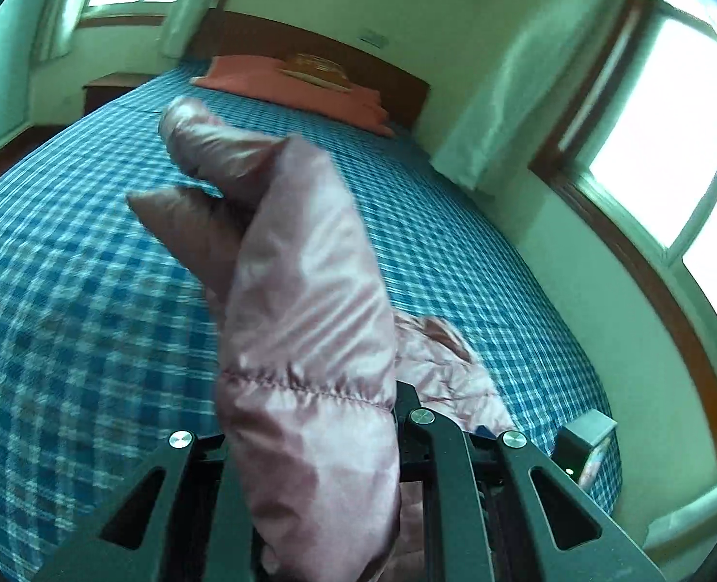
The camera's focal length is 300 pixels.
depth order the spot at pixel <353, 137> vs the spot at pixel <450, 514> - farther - The spot at pixel <353, 137>.
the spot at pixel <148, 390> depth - 21.5 cm.
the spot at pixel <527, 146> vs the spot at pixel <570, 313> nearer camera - The spot at pixel <570, 313>.
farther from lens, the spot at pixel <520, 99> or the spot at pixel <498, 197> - The spot at pixel <498, 197>.
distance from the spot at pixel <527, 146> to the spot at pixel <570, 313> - 70.1 cm.
